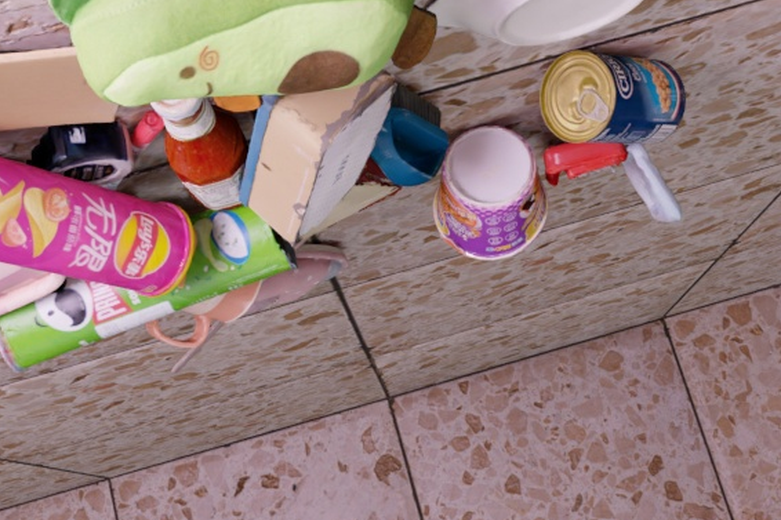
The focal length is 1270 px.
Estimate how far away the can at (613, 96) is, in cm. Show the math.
Opposite edges: (539, 96), (686, 98)
Actual size ≈ 12.3 cm
Size in pixels = √((686 − 539)² + (98 − 96)²) = 147 px
Distance = focal length × actual size / size in pixels = 1270 × 12.3 / 147 = 106.3 cm
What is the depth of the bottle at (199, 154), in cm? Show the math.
Opposite edges: (190, 98), (224, 208)
Actual size ≈ 8.2 cm
Size in pixels = √((224 − 190)² + (208 − 98)²) = 115 px
Distance = focal length × actual size / size in pixels = 1270 × 8.2 / 115 = 90.6 cm
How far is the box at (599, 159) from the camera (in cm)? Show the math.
Opposite edges: (543, 159), (679, 207)
Actual size ≈ 13.7 cm
Size in pixels = √((679 − 543)² + (207 − 159)²) = 144 px
Distance = focal length × actual size / size in pixels = 1270 × 13.7 / 144 = 120.8 cm
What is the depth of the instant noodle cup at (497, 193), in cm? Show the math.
Opposite edges: (488, 126), (488, 260)
Actual size ≈ 12.5 cm
Size in pixels = 260 − 126 = 134 px
Distance = focal length × actual size / size in pixels = 1270 × 12.5 / 134 = 118.5 cm
